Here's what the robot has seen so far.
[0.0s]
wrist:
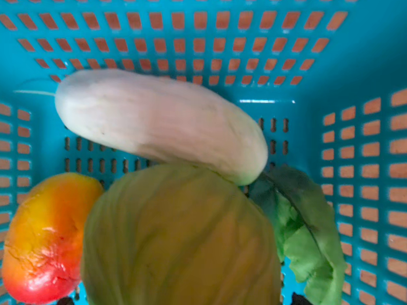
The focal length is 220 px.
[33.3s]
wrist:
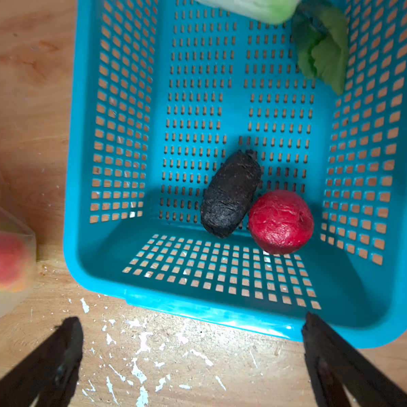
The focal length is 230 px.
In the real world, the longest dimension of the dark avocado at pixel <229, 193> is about 87mm.
